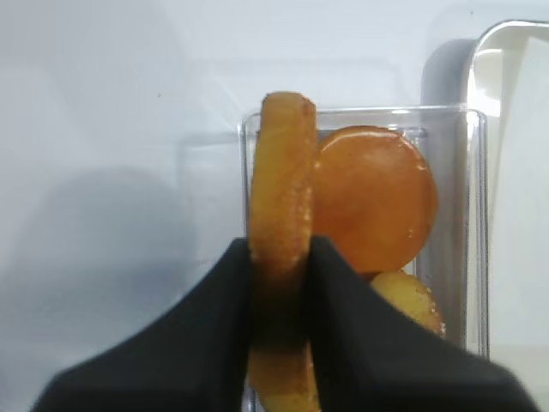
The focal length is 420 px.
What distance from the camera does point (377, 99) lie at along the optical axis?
0.278m

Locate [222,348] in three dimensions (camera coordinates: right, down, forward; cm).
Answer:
(-0.8, 2.5, 6.6)

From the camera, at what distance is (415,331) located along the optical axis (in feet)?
0.233

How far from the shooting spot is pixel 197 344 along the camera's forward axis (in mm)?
66

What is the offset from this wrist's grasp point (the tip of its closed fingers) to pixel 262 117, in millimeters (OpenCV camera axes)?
(-5, -48, 1)

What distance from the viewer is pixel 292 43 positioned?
0.269 meters

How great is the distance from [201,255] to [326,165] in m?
0.098

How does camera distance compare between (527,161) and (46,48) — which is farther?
(527,161)

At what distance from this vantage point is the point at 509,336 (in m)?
0.293

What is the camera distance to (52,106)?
0.831 feet

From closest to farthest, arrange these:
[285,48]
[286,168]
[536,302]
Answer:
[286,168]
[285,48]
[536,302]

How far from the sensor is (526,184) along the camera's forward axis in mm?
291

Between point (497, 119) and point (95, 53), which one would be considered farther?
point (497, 119)

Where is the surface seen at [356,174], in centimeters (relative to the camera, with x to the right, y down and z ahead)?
(4.7, -0.7, 24.2)

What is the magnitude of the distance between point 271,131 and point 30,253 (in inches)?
8.23

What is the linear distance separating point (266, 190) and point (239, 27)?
0.188 meters

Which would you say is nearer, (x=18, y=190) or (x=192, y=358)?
(x=192, y=358)

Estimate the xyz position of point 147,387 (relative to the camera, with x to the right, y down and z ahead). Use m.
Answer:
(-0.016, 0.024, 0.051)

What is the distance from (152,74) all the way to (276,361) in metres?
0.201

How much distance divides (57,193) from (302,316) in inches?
7.98

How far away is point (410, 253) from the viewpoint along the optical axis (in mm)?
263

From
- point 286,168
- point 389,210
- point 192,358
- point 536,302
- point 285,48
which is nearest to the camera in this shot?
point 192,358

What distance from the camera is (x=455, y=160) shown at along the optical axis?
279mm

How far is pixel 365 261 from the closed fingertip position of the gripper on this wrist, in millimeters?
132

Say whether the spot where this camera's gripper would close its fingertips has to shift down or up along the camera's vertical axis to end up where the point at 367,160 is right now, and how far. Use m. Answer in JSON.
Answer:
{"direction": "up", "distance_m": 0.043}

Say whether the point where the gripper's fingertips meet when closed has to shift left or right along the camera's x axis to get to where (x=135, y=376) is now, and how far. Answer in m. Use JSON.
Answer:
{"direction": "left", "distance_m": 0.019}

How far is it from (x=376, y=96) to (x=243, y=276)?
0.700 feet
